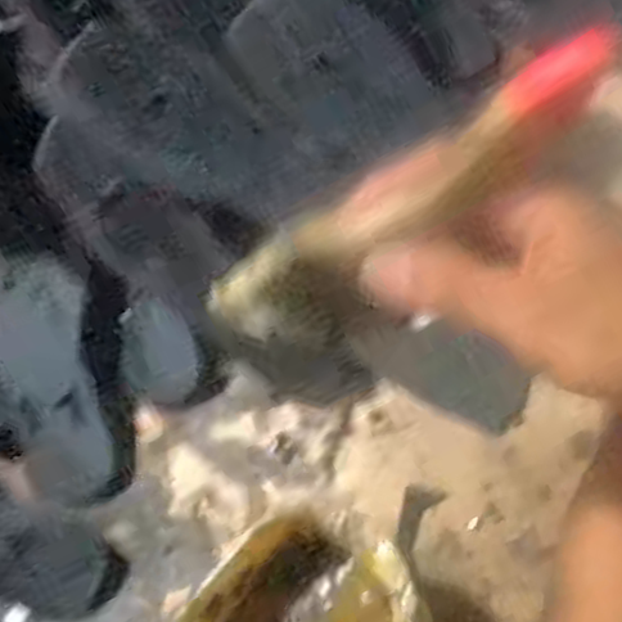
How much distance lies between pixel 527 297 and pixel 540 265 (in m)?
0.01

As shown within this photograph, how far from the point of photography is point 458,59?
695 millimetres

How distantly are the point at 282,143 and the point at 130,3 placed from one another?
123 millimetres

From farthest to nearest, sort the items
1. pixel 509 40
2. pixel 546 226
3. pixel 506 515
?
pixel 509 40, pixel 506 515, pixel 546 226

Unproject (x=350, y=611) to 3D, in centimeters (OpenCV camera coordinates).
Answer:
(2.4, 18.3, 54.5)

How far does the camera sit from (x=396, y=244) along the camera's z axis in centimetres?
31.8

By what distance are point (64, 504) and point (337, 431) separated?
19.1 centimetres

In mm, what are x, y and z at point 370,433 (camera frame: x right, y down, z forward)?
(43, 87, 640)

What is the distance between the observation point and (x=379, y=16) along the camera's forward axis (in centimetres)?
67.1

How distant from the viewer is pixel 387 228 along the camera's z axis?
1.046 ft

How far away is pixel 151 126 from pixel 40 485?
0.25 m

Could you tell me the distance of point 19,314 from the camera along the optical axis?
0.65 m

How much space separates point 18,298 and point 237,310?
0.35 meters

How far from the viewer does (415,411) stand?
0.65 metres

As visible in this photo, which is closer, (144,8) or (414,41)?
(144,8)

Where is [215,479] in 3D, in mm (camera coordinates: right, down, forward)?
(-65, 121, 658)

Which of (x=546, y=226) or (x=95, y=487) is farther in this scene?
(x=95, y=487)

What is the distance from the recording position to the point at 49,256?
64.8 cm

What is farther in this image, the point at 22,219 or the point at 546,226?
the point at 22,219

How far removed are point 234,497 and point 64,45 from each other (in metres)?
0.31

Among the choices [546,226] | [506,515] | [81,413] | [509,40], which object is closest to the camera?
[546,226]

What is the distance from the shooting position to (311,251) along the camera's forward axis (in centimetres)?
32.8

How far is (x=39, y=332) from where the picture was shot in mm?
654
